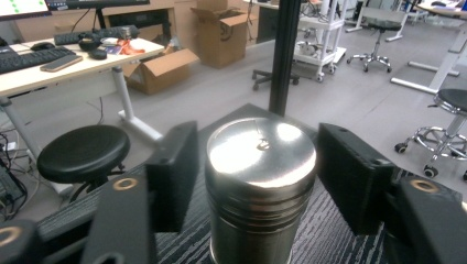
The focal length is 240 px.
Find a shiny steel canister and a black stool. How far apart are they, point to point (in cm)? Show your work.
Shiny steel canister: at (261, 151), depth ~ 7.4 cm
Black stool: at (79, 156), depth ~ 85.7 cm
Offset across the image ~ 57.0 cm
Depth offset = 85.7 - 7.4 = 78.3 cm
Straight-line distance = sqrt(offset across the image**2 + depth offset**2) = sqrt(57.0**2 + 78.3**2) = 96.8 cm
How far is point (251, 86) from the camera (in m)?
2.36
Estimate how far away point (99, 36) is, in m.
1.23
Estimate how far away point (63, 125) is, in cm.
169.6
